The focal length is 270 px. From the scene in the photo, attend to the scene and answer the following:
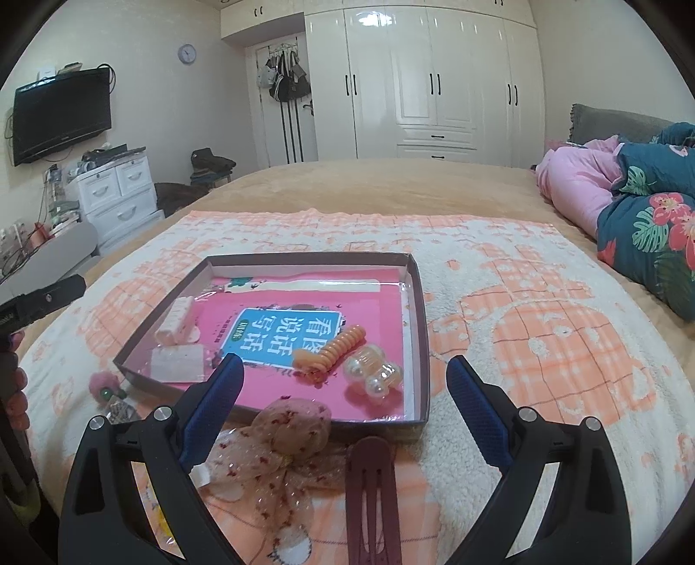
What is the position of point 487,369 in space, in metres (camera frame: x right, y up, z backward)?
(0.127, -0.075, -0.206)

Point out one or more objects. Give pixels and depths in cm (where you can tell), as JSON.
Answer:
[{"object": "tray", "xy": [419, 300], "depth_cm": 25.4}, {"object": "gauze bow", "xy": [278, 439], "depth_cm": 13.5}, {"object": "orange spiral tie", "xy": [332, 350]}, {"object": "maroon hair clip", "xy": [372, 491], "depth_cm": 12.5}]

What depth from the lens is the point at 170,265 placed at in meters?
0.435

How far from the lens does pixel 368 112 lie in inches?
84.15

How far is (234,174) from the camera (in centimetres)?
265.3

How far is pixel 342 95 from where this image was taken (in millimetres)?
2079

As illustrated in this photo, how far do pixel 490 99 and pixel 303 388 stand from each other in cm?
279.7

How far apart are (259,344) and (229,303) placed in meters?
0.099

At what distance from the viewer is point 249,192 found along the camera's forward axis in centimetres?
89.9

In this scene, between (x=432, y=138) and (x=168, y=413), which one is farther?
(x=432, y=138)

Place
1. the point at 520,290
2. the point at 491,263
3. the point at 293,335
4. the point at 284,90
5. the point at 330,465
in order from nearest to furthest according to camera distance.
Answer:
the point at 330,465 → the point at 293,335 → the point at 520,290 → the point at 491,263 → the point at 284,90

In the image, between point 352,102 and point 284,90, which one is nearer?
point 352,102

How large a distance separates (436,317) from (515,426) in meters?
0.217

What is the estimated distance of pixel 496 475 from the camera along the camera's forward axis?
0.409 ft

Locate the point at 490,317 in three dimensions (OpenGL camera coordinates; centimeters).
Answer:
(16.0, -3.5, -26.2)

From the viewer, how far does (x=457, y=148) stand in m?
2.150

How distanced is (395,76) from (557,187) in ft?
6.959

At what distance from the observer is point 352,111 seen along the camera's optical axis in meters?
2.156
